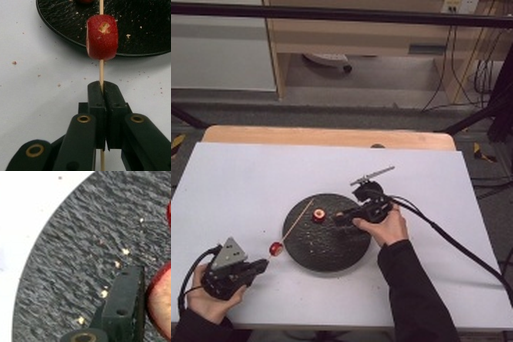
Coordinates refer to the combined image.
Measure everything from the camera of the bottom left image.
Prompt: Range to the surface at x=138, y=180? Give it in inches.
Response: approx. 7.8 in

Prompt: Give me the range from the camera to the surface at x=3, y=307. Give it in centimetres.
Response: approx. 24.6 cm

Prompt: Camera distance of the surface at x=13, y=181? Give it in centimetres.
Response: approx. 30.0 cm

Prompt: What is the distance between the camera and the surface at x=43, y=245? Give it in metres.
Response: approx. 0.216 m

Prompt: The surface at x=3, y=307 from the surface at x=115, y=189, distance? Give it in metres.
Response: approx. 0.122 m

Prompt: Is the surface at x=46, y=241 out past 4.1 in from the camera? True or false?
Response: true

